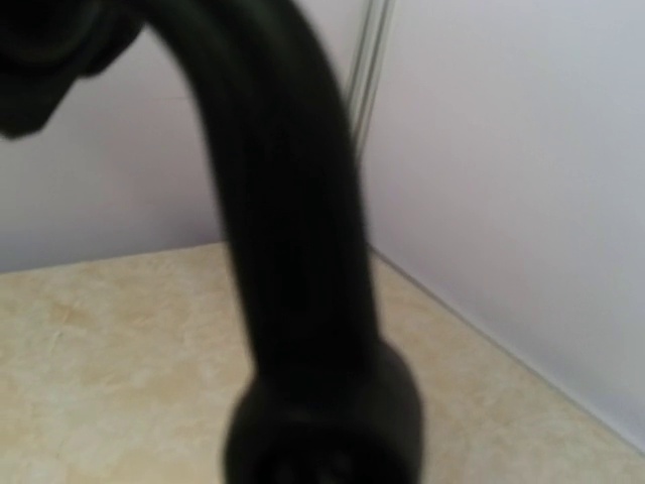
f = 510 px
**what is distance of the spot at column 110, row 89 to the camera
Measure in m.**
around 0.52 m

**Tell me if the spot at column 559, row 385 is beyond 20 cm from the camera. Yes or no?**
yes

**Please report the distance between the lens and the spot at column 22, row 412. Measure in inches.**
around 14 in

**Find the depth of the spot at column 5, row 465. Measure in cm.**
around 30 cm

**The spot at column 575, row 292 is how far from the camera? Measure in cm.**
around 51 cm

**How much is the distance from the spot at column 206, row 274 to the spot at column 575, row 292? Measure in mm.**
around 405 mm

